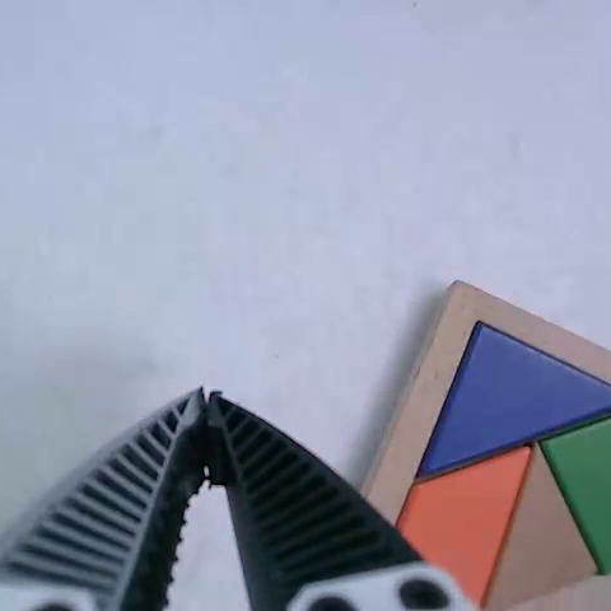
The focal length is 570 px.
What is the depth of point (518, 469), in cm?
14.9
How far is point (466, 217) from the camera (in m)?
0.181
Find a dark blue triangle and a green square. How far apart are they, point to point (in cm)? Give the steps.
Dark blue triangle: pixel (513, 393), depth ≈ 15.5 cm
Green square: pixel (596, 458), depth ≈ 15.0 cm
Offset across the image ≈ 2.5 cm
Depth offset = 15.5 - 15.0 = 0.5 cm
Distance = √(offset across the image² + depth offset²) = √(2.5² + 0.5²) = 2.5 cm
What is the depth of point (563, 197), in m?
0.184
